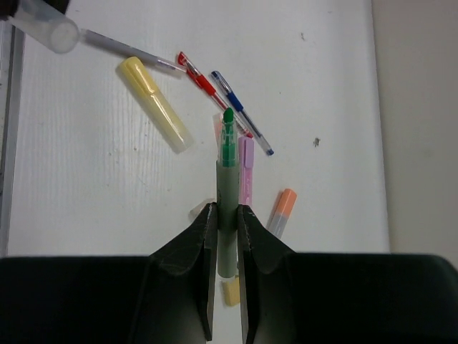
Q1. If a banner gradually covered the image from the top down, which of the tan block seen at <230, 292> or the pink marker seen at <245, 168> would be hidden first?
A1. The pink marker

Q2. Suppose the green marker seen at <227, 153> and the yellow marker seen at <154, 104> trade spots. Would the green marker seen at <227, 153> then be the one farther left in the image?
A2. Yes

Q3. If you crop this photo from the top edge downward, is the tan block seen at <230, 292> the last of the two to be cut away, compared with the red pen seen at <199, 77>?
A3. Yes

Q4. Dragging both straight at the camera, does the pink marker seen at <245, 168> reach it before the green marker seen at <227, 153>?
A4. No

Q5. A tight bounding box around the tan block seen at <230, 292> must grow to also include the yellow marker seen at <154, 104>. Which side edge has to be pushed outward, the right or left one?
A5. Left

